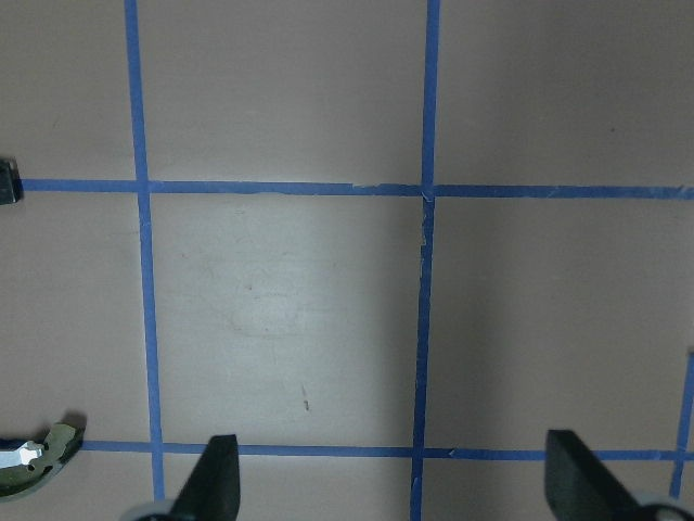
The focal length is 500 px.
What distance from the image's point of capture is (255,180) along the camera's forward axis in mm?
421

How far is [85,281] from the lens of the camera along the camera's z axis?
43.8 centimetres

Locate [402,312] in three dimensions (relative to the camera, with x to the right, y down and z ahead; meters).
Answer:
(0.046, 0.043, 0.440)

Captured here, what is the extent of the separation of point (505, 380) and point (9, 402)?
452 millimetres

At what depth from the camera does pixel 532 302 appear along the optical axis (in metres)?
0.437

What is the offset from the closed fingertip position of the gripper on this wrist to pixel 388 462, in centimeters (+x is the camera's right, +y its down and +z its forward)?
(2.3, 12.7, 30.4)

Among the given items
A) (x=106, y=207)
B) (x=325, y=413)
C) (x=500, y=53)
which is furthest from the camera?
(x=325, y=413)

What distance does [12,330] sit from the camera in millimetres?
447

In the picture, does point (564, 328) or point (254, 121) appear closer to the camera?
point (254, 121)

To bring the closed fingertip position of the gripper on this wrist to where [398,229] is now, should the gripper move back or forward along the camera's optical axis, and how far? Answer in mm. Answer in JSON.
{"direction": "forward", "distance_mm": 266}

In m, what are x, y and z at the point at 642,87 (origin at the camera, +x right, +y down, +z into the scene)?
(0.235, -0.141, 0.403)

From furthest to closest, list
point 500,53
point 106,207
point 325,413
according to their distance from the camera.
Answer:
point 325,413 → point 106,207 → point 500,53

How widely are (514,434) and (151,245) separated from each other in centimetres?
36.4

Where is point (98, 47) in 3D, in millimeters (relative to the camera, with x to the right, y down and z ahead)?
(-203, -173, 404)

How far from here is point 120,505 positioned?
0.476 m

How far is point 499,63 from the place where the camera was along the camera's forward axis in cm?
40.2

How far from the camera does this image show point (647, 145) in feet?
1.350

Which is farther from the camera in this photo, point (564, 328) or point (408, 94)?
point (564, 328)

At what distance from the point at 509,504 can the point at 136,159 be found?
45.5 cm

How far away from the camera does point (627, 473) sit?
1.520 feet

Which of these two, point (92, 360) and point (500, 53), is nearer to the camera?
point (500, 53)

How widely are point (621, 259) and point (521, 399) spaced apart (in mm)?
150

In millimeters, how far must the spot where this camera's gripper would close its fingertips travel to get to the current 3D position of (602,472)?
64

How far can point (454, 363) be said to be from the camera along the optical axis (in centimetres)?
44.7

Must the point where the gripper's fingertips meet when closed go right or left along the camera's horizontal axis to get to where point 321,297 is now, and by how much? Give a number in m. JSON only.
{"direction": "left", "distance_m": 0.037}

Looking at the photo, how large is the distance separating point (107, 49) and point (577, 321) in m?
0.454

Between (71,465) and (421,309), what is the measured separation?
35.7 centimetres
